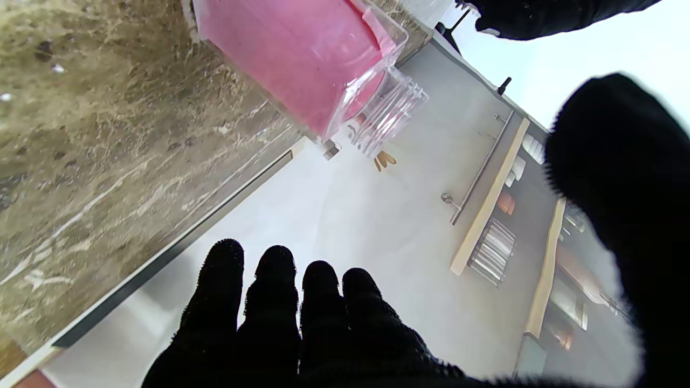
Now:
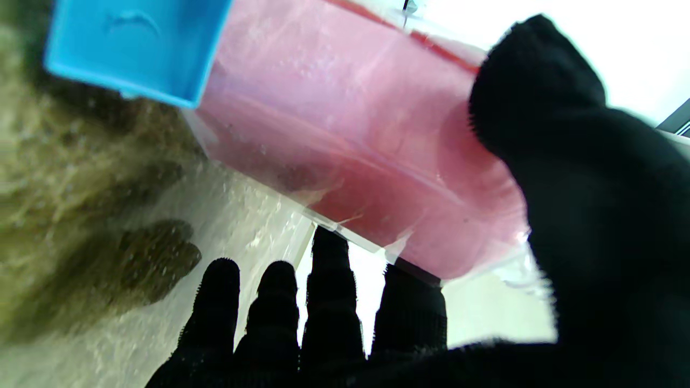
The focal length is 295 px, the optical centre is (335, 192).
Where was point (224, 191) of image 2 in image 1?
[204, 76]
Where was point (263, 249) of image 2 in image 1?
[229, 140]
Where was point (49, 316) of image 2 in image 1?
[86, 89]
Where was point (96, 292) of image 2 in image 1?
[110, 91]
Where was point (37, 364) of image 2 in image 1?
[73, 110]
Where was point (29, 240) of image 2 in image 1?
[91, 45]
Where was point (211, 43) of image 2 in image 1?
out of view
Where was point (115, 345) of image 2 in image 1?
[109, 130]
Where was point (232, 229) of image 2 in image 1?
[205, 107]
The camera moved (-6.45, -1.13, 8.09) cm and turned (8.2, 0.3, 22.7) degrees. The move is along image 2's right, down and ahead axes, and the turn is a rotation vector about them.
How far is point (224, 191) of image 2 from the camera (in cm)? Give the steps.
Same point in image 1: (204, 76)
Lens distortion: small
Corrected for the turn = (204, 76) rotated by (-8.2, -0.3, -22.7) degrees = (181, 178)
Parallax in x = 181 - 224 = -43 px
Pixels from centre = 181 - 335 = -154 px
Depth = (focal length × move right - pixels from centre × move ahead) / parallax = (295 × (-6.45) - (-154) × 8.09) / (-43) = (-1902.75 - (-1245.86)) / (-43) = -656.89 / (-43) = 15.3 cm
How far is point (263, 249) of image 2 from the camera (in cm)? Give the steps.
Same point in image 1: (229, 140)
Lens distortion: small
Corrected for the turn = (229, 140) rotated by (-8.2, -0.3, -22.7) degrees = (224, 226)
Parallax in x = 224 - 263 = -39 px
Pixels from centre = 224 - 335 = -111 px
Depth = (focal length × move right - pixels from centre × move ahead) / parallax = (295 × (-6.45) - (-111) × 8.09) / (-39) = (-1902.75 - (-897.99)) / (-39) = -1004.76 / (-39) = 25.8 cm
